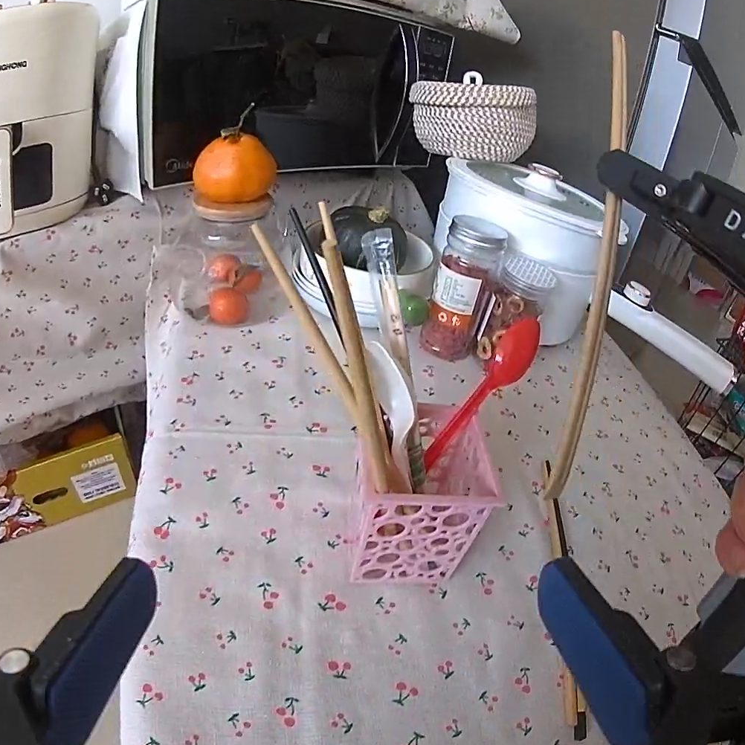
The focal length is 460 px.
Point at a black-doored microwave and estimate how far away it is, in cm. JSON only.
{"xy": [326, 68], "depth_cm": 43.8}
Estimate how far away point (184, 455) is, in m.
0.336
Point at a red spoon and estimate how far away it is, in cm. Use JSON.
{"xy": [511, 360], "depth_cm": 25.0}
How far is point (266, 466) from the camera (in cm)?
34.3
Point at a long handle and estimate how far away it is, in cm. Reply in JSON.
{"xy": [486, 386], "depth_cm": 26.2}
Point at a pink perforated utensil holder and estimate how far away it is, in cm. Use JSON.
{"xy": [416, 537], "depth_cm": 25.2}
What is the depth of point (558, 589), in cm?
9.5
